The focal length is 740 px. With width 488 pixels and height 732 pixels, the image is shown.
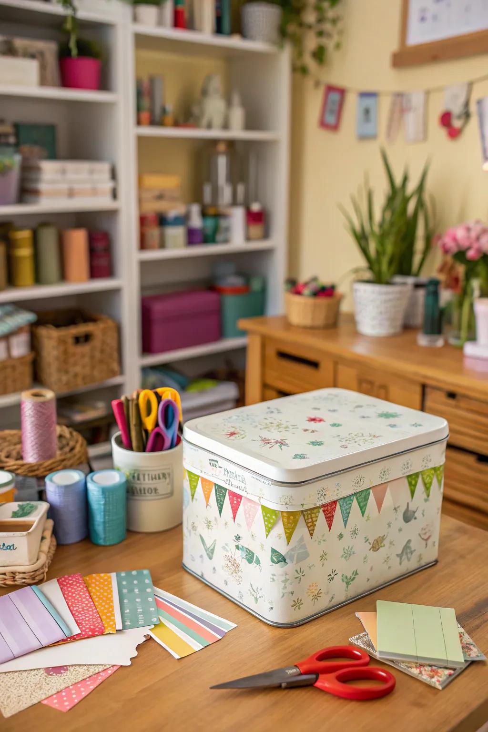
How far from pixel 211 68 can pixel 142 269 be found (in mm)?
973

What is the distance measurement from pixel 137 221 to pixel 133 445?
5.81 feet

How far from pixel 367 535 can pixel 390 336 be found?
1.57m

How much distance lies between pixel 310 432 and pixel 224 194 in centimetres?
233

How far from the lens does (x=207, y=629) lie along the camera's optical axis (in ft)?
3.30

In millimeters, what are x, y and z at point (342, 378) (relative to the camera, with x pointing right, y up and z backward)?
(329, -40, -2447)

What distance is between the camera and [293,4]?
10.5 ft

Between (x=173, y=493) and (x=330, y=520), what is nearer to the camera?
(x=330, y=520)

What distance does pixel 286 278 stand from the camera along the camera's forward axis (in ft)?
11.3

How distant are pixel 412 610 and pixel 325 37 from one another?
8.94 ft

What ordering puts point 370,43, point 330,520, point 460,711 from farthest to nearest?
1. point 370,43
2. point 330,520
3. point 460,711

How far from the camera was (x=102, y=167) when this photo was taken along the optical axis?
9.09 feet

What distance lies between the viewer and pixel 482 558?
3.93 feet

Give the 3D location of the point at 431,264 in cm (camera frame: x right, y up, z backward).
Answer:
(72, 39, -283)

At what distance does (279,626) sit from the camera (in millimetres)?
1013

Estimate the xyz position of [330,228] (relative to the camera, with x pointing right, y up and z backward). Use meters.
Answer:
(0.39, 0.61, -3.29)

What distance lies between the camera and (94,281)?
2871mm

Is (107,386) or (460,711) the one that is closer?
(460,711)

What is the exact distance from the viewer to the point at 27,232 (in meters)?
2.68

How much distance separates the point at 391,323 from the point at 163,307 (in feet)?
3.25

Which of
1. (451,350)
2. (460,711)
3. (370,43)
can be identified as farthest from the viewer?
(370,43)

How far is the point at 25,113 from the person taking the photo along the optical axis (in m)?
2.86

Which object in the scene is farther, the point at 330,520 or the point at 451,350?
the point at 451,350
